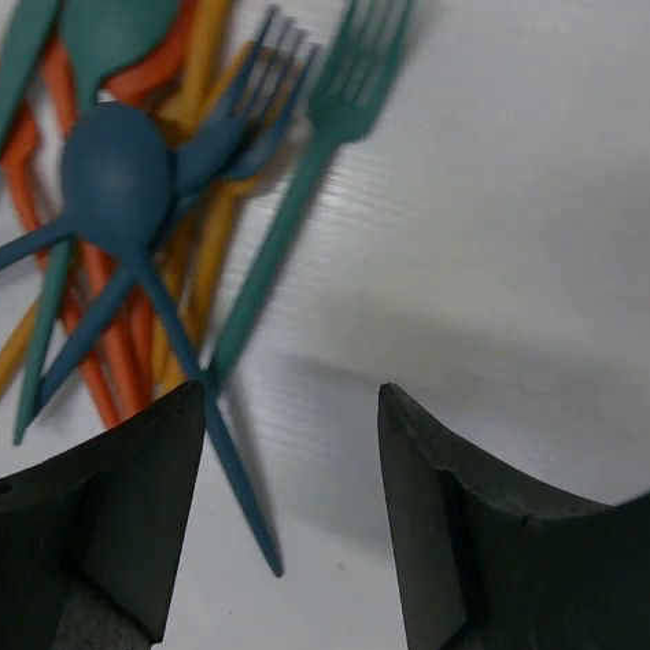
Seen from the wrist camera, the teal spoon at pixel column 18, row 65 is offset from the fingertips by four inches left.
The approach-axis offset between the TCP and the teal fork at pixel column 347, row 96 is three inches.
The approach-axis offset between the TCP and the teal spoon at pixel column 18, row 65 is four inches.
